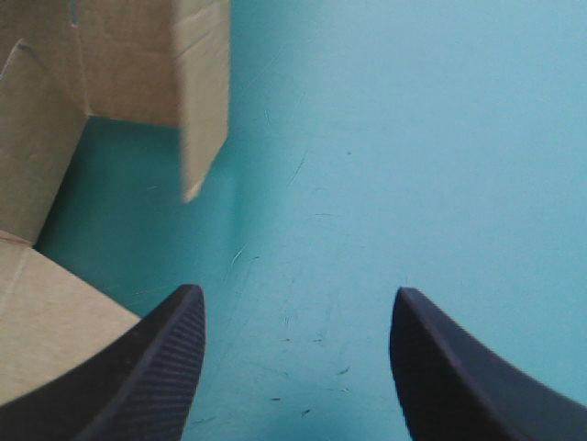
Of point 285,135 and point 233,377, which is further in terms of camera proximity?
point 285,135

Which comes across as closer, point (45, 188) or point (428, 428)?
point (428, 428)

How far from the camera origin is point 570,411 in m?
0.07

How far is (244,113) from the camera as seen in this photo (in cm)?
37.0

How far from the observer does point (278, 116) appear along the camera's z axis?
1.206 ft

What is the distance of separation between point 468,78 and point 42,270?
35.2 cm

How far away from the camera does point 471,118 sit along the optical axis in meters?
0.36

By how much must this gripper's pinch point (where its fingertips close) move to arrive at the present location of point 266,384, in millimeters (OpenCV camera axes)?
(-17, 81, 155)

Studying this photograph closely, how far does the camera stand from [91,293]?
29.2 cm

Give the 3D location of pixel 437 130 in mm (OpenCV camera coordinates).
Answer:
(113, -54, 357)

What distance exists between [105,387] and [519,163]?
0.34m

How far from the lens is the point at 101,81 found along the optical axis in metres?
0.33

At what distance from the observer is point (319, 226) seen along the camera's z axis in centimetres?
32.3

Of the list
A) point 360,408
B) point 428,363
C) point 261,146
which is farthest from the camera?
point 261,146

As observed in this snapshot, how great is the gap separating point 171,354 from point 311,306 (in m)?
0.21

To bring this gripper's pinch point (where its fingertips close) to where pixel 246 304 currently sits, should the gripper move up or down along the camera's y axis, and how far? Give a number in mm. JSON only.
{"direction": "down", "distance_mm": 37}

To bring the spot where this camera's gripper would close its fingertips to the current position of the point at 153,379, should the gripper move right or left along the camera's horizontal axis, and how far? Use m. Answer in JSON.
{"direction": "left", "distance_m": 0.027}

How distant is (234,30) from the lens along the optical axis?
1.360 feet

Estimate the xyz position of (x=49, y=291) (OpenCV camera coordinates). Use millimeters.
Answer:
(-154, 59, 291)

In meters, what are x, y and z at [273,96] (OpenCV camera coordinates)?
(-0.016, -0.085, 0.377)

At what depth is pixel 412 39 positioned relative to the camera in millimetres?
401

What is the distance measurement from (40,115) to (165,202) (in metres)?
0.10

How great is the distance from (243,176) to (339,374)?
154 millimetres

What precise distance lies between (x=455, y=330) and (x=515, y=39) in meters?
0.38

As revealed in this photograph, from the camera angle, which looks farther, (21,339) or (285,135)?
(285,135)

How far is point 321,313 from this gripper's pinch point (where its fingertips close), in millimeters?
180

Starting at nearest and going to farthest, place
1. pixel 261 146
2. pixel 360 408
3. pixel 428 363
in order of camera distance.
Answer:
pixel 428 363, pixel 360 408, pixel 261 146
